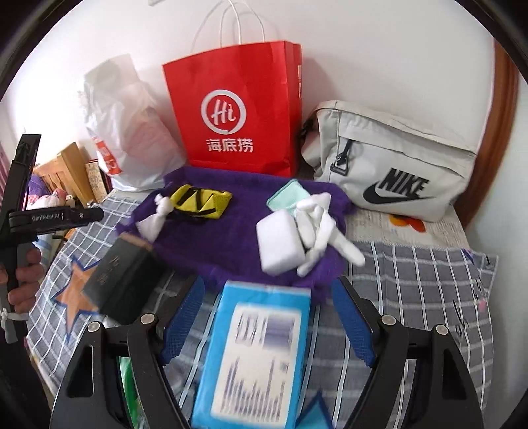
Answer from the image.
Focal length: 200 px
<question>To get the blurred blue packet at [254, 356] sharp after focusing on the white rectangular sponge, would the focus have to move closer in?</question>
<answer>yes</answer>
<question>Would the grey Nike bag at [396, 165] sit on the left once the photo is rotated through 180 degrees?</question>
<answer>yes</answer>
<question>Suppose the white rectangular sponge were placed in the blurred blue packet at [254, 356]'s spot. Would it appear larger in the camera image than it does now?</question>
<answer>yes</answer>
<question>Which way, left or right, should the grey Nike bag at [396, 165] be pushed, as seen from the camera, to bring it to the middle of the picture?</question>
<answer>left</answer>
